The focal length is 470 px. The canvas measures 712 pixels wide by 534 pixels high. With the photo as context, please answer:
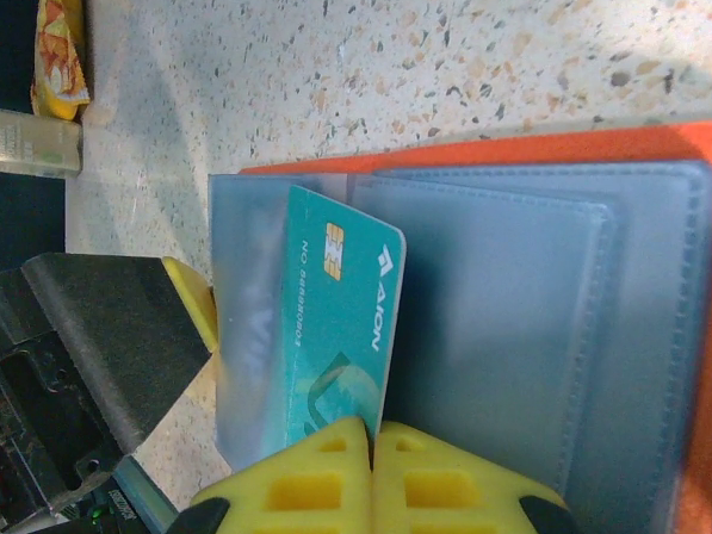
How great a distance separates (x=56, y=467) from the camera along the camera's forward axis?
0.12m

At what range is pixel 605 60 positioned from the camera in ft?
0.23

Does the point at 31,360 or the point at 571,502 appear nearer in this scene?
the point at 571,502

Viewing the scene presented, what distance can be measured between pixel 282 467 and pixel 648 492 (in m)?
0.05

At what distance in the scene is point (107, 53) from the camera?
33.3cm

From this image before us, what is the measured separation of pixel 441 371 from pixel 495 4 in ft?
0.23

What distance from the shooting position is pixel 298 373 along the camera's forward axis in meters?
0.11

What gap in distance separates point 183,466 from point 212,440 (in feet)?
0.14

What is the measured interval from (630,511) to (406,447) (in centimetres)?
3.4

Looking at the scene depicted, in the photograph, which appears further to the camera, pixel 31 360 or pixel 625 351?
pixel 31 360

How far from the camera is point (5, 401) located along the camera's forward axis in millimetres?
119

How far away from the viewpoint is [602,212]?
0.06 meters

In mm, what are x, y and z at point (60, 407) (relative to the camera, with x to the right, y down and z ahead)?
(-80, 38, 126)

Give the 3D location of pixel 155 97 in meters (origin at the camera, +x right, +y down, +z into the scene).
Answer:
(-0.104, -0.088, 0.245)

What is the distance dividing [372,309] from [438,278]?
0.58 inches

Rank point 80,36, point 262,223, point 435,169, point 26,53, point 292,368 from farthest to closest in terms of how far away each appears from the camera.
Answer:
1. point 26,53
2. point 80,36
3. point 262,223
4. point 292,368
5. point 435,169

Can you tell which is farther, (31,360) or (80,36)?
(80,36)

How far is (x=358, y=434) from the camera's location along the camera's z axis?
83mm

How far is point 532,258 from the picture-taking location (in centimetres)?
7.2

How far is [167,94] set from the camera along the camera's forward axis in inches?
9.10

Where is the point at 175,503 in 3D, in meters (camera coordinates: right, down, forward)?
(-0.087, 0.114, 0.223)

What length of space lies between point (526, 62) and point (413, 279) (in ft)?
0.14

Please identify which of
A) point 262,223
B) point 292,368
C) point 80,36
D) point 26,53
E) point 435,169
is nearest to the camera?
point 435,169
